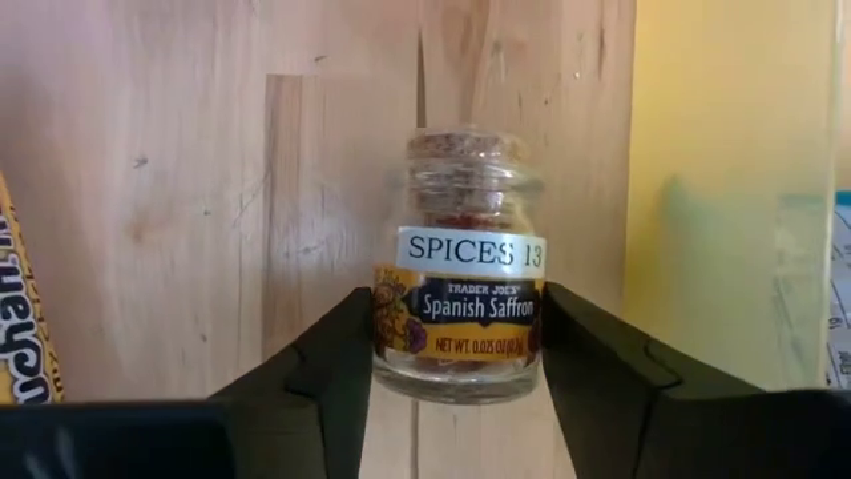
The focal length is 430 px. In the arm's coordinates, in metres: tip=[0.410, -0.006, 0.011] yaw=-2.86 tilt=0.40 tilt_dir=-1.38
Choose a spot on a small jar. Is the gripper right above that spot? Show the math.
Small jar: at (462, 252)
Where the gripper would land: (463, 310)
Gap right in the image ≈ -0.003 m
Gap up in the image ≈ 0.014 m
Image right, in the arm's axes = (cos(yaw), sin(yaw)) = (cos(-2.86), sin(-2.86)) = (-0.961, -0.278)
Image up, in the arm's axes = (-sin(yaw), cos(yaw)) = (0.278, -0.961)
Move = gap right * image right + gap up * image up = -0.003 * (-0.961, -0.278) + 0.014 * (0.278, -0.961) = (0.007, -0.013) m
New position = tip + move = (0.410, -0.006) + (0.007, -0.013) = (0.417, -0.019) m
Distance to move = sqrt(0.007^2 + (-0.013)^2) = 0.015 m
Lined up (within 0.02 m)? 0.015 < 0.02, so yes
